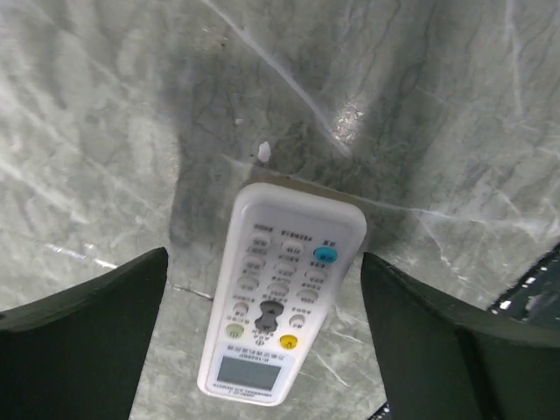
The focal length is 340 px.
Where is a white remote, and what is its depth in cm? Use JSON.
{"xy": [294, 241], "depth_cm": 12.4}
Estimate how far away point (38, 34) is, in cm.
11.3
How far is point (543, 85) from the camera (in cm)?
11.4
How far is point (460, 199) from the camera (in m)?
0.14
